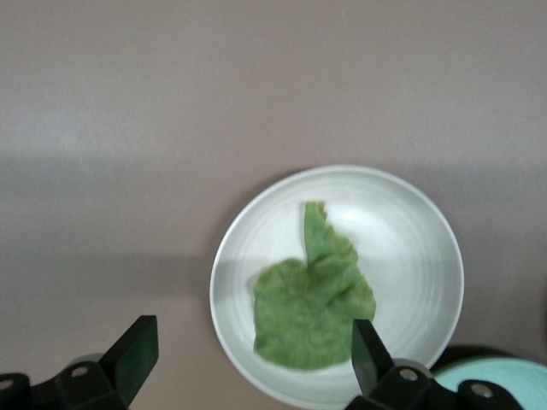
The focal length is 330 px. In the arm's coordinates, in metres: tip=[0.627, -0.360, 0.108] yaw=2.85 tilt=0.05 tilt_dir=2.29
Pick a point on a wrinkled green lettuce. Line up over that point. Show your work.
Wrinkled green lettuce: pixel (310, 299)
Where the gripper would land: (257, 269)
Offset right in the picture ≈ 0.041 m
Offset up in the picture ≈ -0.020 m
Picture right, in the arm's axes = (cos(yaw), sin(yaw)) = (cos(2.85), sin(2.85)) = (-0.958, 0.287)
Picture up, in the arm's axes = (-sin(yaw), cos(yaw)) = (-0.287, -0.958)
Move = offset right * picture right + offset up * picture up = 0.041 * (-0.958, 0.287) + (-0.020) * (-0.287, -0.958) = (-0.034, 0.031) m
Target = tip + move = (0.627, -0.360) + (-0.034, 0.031) = (0.593, -0.329) m
Distance to move = sqrt((-0.034)^2 + 0.031^2) = 0.046 m
Lined up before moving (within 0.02 m)? 0.046 >= 0.02, so no
